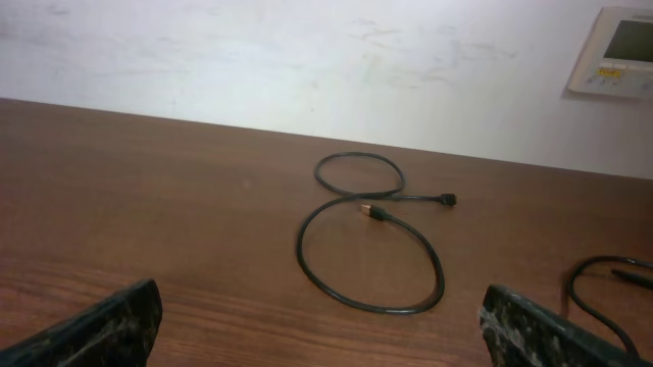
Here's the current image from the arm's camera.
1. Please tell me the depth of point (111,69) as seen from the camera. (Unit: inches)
24.0 in.
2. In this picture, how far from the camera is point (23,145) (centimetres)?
50.3 cm.
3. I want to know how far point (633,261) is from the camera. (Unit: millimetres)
391 mm.
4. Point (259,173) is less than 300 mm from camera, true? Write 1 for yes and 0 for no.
0
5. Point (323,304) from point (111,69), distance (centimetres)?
59.3 cm.
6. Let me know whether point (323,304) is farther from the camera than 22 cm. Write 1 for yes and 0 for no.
1
